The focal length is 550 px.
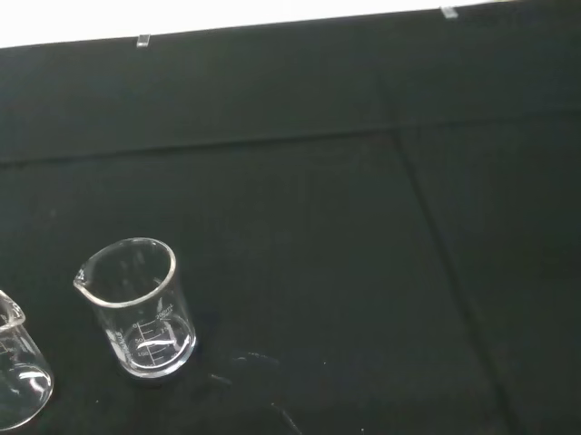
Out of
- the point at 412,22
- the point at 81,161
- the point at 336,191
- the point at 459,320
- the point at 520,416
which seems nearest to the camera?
the point at 520,416

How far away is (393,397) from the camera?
0.423 meters

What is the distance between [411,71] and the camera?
78.0 cm

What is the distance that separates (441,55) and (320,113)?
8.84 inches

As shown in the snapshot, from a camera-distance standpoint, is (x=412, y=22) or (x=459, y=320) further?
(x=412, y=22)

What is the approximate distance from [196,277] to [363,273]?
0.157m

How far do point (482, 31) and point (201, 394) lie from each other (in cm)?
69.9

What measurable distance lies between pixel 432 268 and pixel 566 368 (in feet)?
0.442

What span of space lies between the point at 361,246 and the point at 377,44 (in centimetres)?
42.4

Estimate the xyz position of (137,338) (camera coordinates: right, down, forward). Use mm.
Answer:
(-115, 89, 414)

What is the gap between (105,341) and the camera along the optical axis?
0.477 meters

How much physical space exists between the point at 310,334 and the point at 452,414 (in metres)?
0.126

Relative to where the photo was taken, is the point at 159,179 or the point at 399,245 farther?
the point at 159,179

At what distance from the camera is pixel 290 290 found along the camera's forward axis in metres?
0.505

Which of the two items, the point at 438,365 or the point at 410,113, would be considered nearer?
the point at 438,365

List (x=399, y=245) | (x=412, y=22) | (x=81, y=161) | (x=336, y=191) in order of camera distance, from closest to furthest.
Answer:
(x=399, y=245) → (x=336, y=191) → (x=81, y=161) → (x=412, y=22)

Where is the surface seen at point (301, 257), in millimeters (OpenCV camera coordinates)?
(8, 38, 534)

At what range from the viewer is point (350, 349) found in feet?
1.496

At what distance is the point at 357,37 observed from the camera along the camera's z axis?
86.4 cm

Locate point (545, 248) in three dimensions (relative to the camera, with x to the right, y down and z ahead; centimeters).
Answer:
(23.6, 2.8, 52.4)

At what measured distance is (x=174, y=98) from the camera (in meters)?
0.764

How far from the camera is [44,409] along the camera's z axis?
434 mm

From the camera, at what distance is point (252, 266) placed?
1.734 feet
